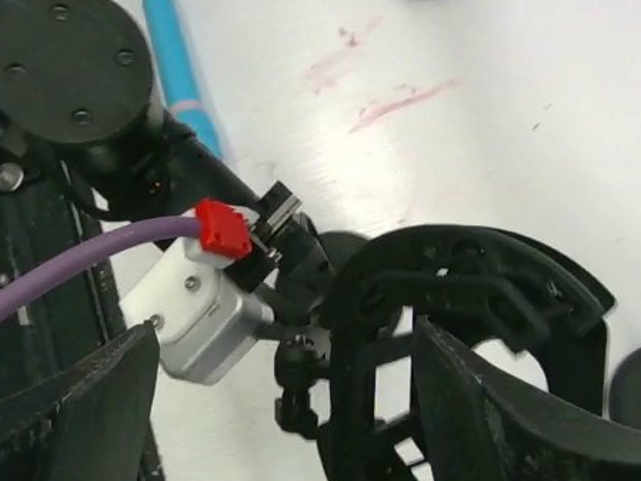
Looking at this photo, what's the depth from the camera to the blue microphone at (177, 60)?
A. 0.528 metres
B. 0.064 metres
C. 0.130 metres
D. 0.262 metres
A
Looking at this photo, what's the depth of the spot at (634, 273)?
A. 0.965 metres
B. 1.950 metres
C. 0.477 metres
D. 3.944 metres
C
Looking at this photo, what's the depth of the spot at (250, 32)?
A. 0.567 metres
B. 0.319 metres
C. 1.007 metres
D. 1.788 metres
A
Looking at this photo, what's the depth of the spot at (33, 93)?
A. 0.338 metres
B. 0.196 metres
B
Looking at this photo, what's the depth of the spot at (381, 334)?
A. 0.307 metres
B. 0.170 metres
B
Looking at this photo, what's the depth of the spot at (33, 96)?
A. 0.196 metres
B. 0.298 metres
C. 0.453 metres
A
